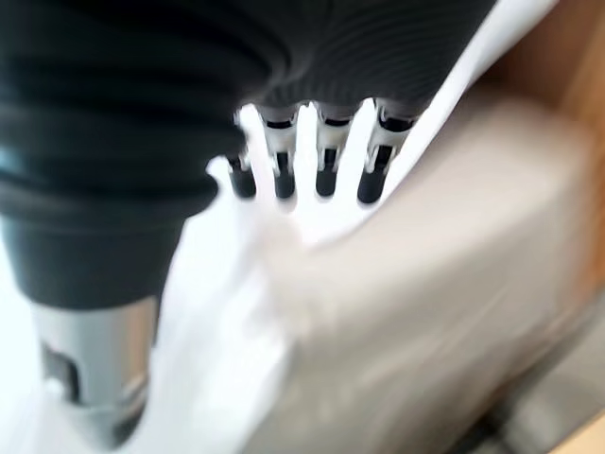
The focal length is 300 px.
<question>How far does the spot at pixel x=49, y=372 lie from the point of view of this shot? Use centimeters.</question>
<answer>7.0 centimeters</answer>
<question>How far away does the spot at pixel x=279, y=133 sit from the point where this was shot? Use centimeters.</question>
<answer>14.3 centimeters</answer>
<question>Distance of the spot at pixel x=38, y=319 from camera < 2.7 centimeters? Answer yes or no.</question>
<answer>no</answer>
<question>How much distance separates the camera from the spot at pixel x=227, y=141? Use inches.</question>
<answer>2.3 inches</answer>
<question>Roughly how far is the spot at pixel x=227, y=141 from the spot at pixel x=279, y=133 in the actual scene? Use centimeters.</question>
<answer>9.0 centimeters</answer>
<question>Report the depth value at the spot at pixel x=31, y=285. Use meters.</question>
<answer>0.060 meters</answer>
